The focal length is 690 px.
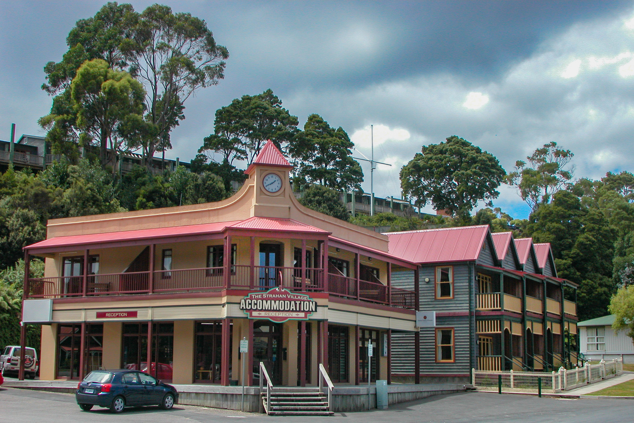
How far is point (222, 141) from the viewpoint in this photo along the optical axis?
227 ft

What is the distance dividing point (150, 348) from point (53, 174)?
3155cm

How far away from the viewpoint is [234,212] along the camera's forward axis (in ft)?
88.6

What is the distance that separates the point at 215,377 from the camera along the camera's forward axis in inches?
1016

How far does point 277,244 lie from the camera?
26.8 m

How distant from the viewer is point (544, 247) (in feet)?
142

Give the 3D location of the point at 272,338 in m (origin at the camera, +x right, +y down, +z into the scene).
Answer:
(-1.69, 4.84, 26.14)

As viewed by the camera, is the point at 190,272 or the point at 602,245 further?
the point at 602,245

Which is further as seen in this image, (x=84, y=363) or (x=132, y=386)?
(x=84, y=363)

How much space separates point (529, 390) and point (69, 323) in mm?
19969

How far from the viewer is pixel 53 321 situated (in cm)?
2789

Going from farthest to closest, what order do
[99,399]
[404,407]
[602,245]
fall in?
[602,245], [404,407], [99,399]

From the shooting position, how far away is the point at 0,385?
26.1 metres

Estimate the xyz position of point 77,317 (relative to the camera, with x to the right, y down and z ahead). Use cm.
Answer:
(-959, 424, 2744)

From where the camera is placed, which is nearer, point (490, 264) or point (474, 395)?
point (474, 395)

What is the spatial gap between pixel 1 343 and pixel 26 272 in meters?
8.10

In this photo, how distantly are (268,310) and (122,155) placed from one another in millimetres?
40422

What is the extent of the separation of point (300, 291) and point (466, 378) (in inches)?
481

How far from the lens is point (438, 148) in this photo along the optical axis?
244 feet

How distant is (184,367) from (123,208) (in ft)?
97.7

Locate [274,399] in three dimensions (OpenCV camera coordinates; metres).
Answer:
(-1.37, 6.05, 22.09)

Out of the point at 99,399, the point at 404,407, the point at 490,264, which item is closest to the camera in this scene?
the point at 99,399

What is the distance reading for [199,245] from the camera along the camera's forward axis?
1078 inches
